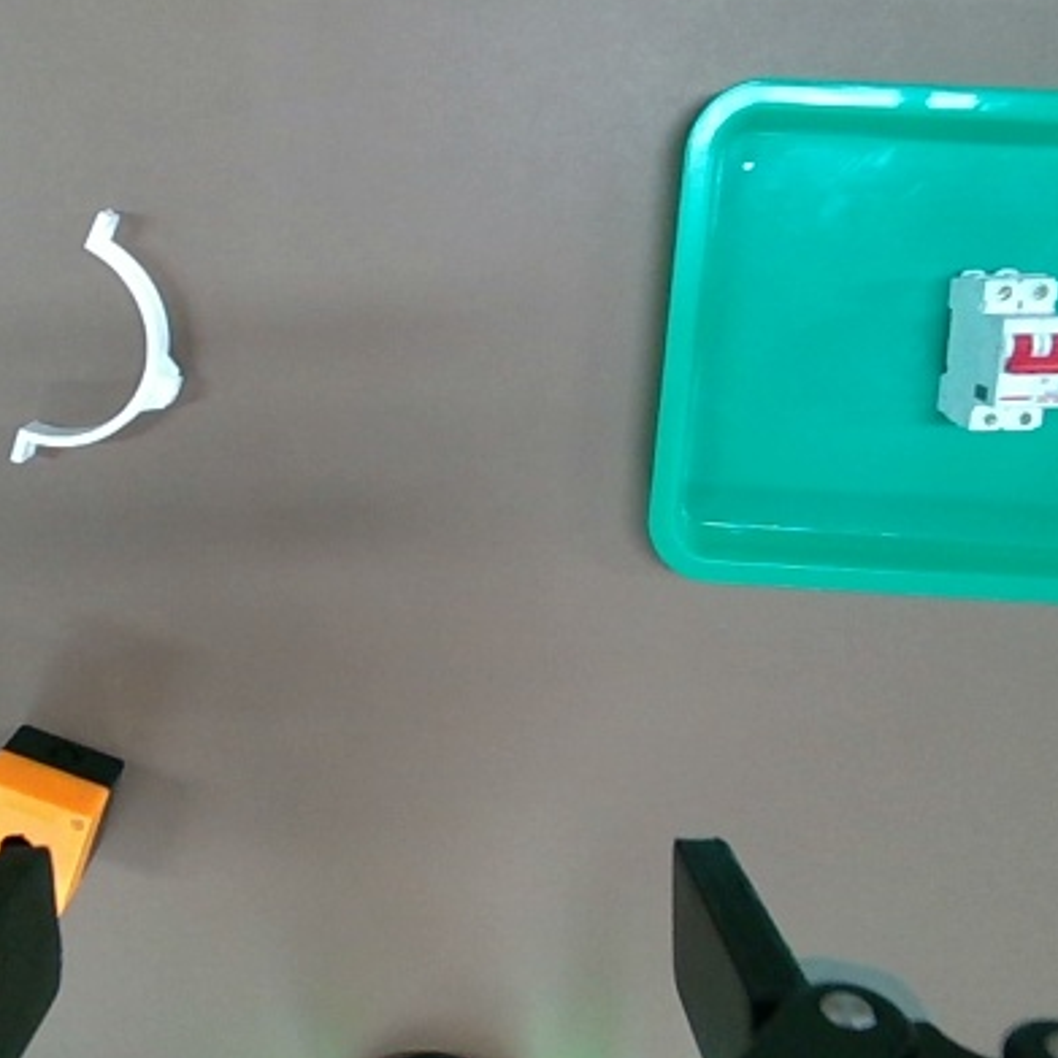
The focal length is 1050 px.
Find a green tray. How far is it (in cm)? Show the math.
Pixel: (840, 204)
Edge pixels: (965, 594), (991, 91)
Size in pixels = √((991 − 965)² + (594 − 91)²) = 504 px
Actual size ≈ 26.5 cm
Depth = focal length × actual size ÷ size in pixels = 1050 × 26.5 ÷ 504 = 55.2 cm
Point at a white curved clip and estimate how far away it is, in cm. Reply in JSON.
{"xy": [161, 382], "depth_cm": 58.3}
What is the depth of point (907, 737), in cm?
63.1
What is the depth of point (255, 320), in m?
0.587
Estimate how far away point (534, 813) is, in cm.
66.2
